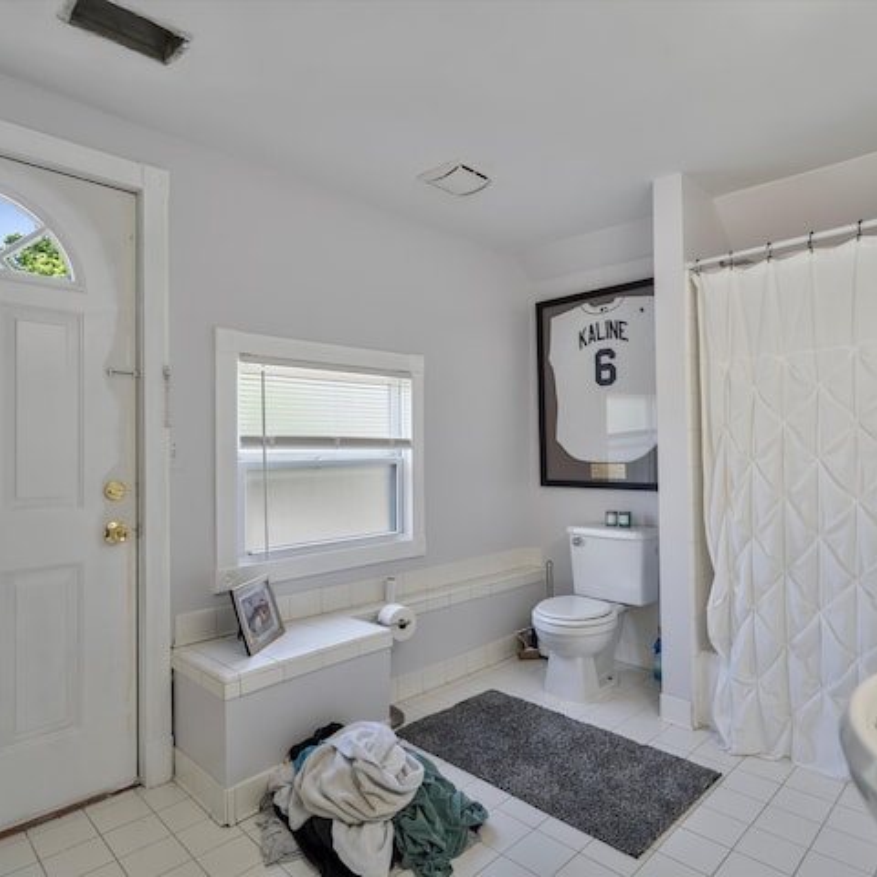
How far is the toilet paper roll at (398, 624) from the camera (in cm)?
271.3
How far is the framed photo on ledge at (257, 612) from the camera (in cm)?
223.8
